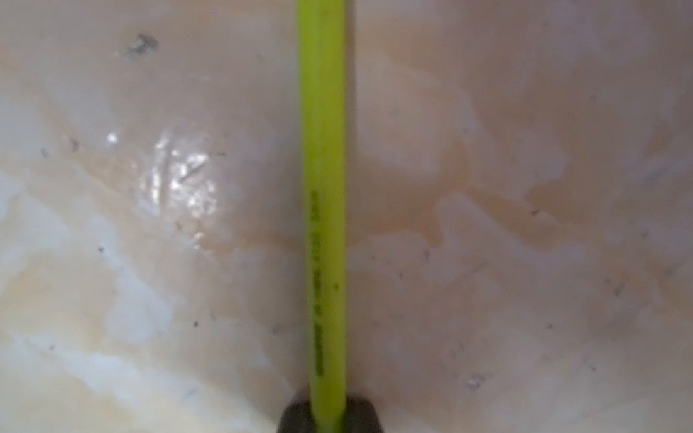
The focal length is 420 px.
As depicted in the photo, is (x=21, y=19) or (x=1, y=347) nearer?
(x=21, y=19)

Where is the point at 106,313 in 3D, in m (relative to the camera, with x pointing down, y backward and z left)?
(0.018, -0.084, 0.049)

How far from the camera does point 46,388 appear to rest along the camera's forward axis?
90 mm

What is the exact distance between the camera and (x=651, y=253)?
0.084 meters

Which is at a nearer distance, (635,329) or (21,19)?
(21,19)

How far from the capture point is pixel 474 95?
0.071 meters

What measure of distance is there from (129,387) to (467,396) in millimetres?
74

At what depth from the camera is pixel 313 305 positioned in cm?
7.9

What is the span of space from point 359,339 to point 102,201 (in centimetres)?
5.6

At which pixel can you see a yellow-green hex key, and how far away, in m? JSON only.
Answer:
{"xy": [321, 151], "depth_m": 0.069}

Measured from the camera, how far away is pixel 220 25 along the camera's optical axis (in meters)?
0.065

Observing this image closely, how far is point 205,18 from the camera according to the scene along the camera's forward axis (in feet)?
0.212

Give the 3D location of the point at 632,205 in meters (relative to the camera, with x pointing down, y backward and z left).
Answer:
(-0.002, -0.080, -0.052)

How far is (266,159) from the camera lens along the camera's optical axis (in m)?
0.074

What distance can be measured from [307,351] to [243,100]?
0.162 ft

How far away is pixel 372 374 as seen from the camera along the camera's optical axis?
9.2cm
